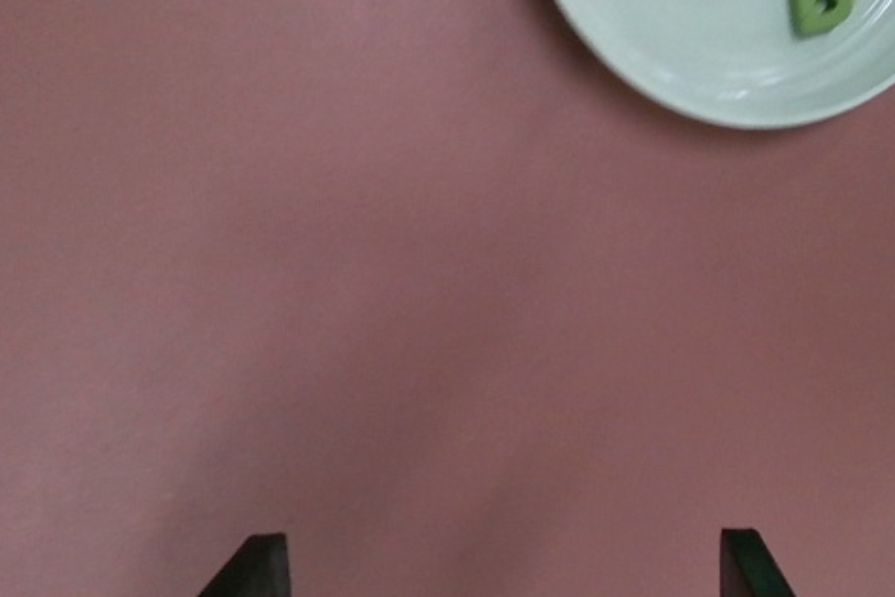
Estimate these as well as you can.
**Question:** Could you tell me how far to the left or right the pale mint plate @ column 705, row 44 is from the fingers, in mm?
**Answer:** 73 to the right

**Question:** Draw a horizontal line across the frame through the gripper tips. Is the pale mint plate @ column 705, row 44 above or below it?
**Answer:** above

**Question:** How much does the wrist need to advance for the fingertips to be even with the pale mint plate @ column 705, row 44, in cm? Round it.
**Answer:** 14

